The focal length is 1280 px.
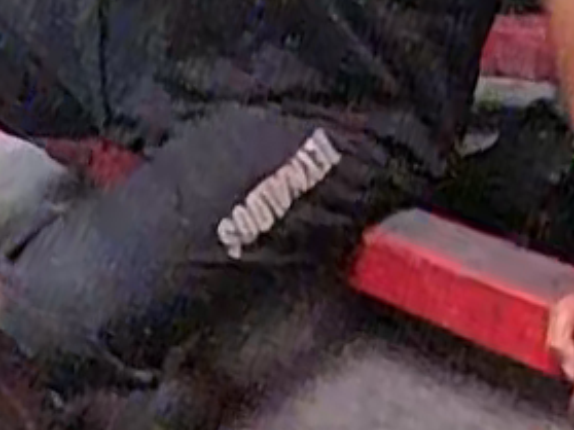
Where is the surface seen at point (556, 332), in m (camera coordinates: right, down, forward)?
(0.210, 0.092, 1.003)

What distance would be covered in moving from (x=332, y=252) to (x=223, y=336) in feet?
0.51

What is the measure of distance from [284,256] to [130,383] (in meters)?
0.21

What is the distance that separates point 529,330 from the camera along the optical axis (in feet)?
3.63

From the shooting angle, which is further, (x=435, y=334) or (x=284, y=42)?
(x=435, y=334)

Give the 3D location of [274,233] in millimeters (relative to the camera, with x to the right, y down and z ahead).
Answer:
(-11, 16, 1097)

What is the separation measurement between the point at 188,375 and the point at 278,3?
0.38 meters

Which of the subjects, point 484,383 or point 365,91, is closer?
point 365,91

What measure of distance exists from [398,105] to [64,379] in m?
0.41

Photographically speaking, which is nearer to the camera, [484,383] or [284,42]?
[284,42]

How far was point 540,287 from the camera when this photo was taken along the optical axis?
1.14m

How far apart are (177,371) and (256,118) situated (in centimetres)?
26.8

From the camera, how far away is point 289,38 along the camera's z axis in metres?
1.09

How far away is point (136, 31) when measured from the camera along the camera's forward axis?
3.872 ft

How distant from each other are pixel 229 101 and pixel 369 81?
0.415 ft

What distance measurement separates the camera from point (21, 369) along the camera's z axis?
1.21 m

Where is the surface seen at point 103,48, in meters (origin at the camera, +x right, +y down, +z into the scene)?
(-0.174, -0.158, 1.213)

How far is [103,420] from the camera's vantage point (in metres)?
1.22

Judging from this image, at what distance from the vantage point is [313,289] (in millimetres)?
1204

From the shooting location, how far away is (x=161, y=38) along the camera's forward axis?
1170 mm

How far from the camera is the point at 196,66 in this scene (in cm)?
115.8
